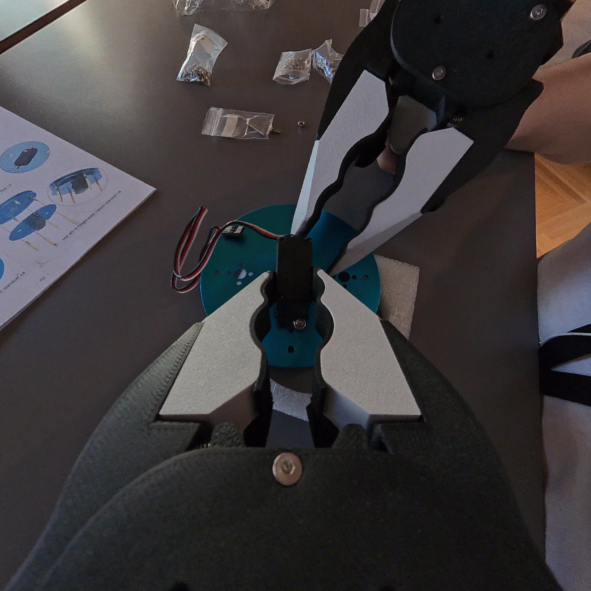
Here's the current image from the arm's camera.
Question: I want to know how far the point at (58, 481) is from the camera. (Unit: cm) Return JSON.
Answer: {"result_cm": 13.0}

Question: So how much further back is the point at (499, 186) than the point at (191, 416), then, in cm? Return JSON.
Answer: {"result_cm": 16.2}

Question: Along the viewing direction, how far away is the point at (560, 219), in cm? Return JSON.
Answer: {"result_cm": 173.1}

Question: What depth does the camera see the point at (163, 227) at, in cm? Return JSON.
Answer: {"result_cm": 19.6}

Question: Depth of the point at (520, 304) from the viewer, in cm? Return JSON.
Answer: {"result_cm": 18.1}

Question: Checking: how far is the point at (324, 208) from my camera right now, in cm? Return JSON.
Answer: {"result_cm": 20.9}

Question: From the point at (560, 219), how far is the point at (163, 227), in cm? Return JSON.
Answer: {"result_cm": 253.1}

